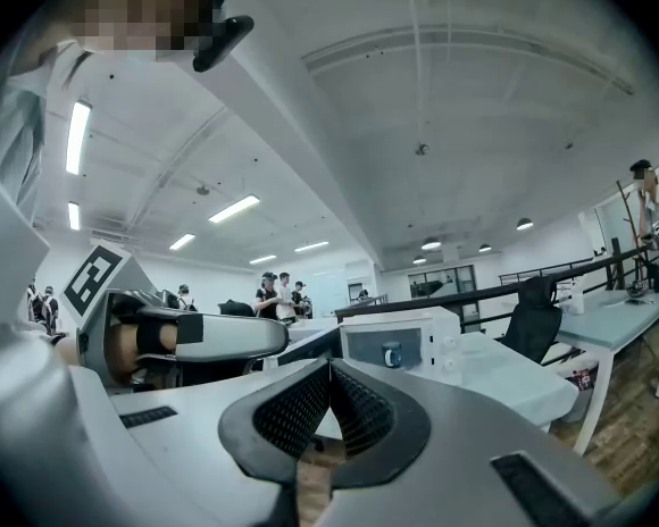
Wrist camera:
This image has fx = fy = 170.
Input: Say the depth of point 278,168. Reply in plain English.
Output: Depth: 2.96 meters.
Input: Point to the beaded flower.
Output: I can't see the beaded flower here.
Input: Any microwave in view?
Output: yes
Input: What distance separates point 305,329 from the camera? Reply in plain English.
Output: Roughly 2.01 meters from the viewpoint.
